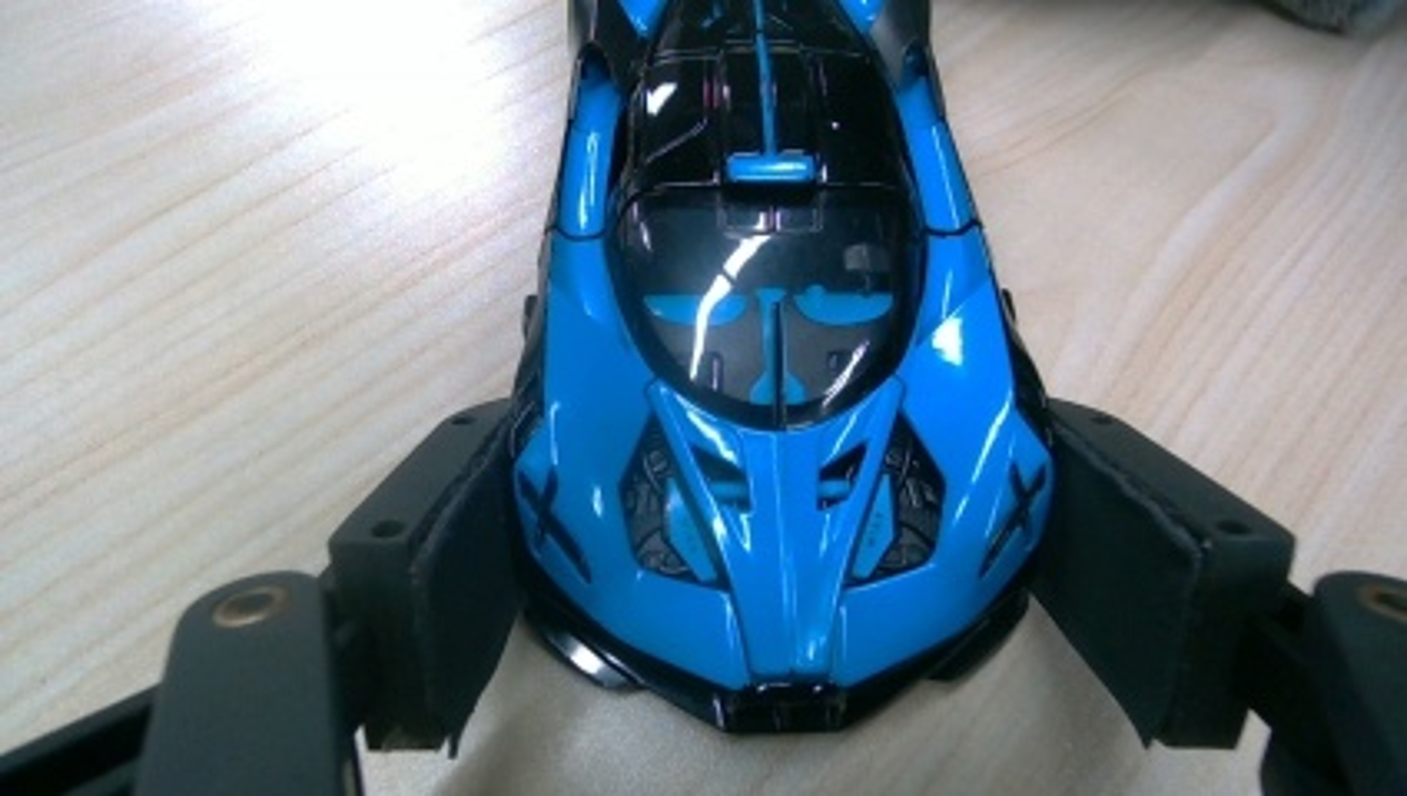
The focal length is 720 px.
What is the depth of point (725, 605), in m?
0.07
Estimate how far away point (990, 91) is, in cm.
15.7
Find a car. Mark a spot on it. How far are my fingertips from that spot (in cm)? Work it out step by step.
Where the fingertips would meet: pixel (765, 446), depth ≈ 11.4 cm
Car: pixel (778, 422), depth ≈ 7.9 cm
Forward = object depth - fingertip depth = 7.9 - 11.4 = -3.5 cm
Right of the fingertips ≈ -0.1 cm
Down from the fingertips ≈ -0.5 cm
Straight-line distance = √(forward² + right² + down²) = √((-3.5)² + (-0.1)² + (-0.5)²) = 3.5 cm
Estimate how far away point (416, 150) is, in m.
0.15
